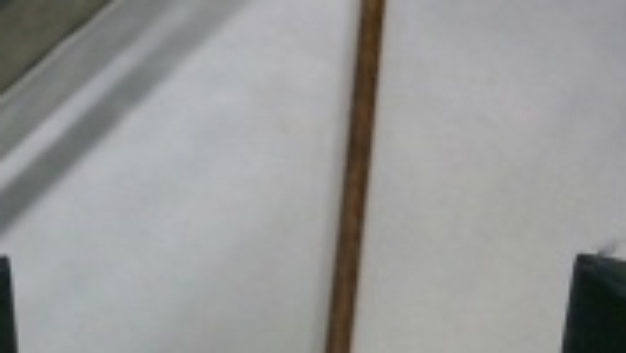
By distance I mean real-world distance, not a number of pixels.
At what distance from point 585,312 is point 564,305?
0.095 m

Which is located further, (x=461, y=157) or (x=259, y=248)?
(x=461, y=157)

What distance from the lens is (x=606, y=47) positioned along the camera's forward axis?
228 millimetres

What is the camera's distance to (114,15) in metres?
0.195

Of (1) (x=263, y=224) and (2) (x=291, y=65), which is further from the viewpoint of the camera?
(2) (x=291, y=65)

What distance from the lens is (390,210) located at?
0.187 meters

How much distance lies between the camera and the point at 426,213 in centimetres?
18.8

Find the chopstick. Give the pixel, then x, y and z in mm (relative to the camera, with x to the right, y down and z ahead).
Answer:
(344,262), at (7, 20, 176)

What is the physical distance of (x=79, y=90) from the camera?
0.600 feet

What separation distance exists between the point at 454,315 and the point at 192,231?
0.205ft

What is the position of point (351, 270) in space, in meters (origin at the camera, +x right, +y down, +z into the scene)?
(0.008, 0.022, 0.175)

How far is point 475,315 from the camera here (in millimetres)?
178

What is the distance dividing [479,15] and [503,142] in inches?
1.60

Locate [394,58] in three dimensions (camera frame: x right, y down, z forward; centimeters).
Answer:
(2.1, -3.1, 20.9)

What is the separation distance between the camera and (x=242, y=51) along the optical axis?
19.9 cm

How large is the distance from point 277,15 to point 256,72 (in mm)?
20

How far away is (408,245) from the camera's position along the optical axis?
183mm
